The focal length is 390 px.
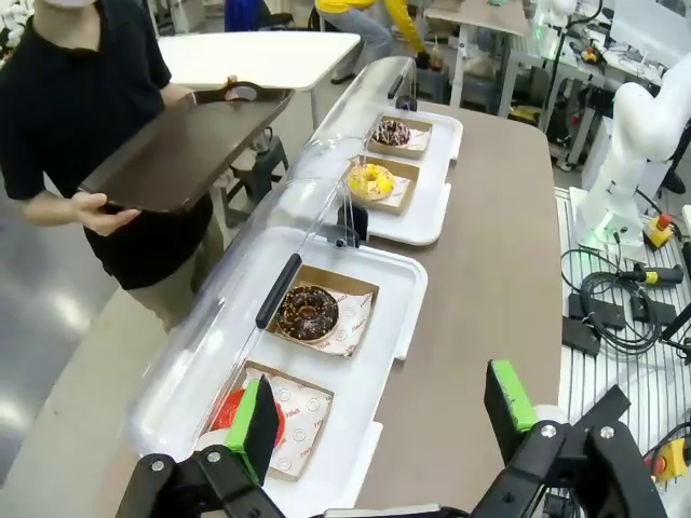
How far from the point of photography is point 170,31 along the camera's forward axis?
4.22 meters

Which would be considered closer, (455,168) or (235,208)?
(455,168)

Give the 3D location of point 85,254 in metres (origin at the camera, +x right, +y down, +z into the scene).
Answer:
(-1.452, -0.056, 1.866)

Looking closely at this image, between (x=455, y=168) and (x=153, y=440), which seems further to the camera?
(x=455, y=168)

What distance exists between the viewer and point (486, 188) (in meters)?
0.80

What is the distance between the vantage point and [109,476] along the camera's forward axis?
42.9 cm

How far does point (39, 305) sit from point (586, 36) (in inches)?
147.37

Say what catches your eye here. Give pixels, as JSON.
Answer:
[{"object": "red donut", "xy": [228, 414]}]

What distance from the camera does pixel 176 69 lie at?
4.311 ft

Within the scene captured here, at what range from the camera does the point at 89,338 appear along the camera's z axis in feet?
4.99

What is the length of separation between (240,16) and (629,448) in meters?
3.70

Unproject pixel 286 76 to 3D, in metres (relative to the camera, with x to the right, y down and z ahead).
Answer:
(-0.193, -0.624, 1.189)

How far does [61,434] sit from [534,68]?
374.4cm

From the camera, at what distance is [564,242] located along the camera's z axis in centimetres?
88.6

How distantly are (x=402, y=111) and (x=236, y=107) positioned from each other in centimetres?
42.2

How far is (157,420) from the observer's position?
331 mm

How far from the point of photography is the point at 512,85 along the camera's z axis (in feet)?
6.58

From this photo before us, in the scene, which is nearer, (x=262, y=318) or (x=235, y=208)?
(x=262, y=318)
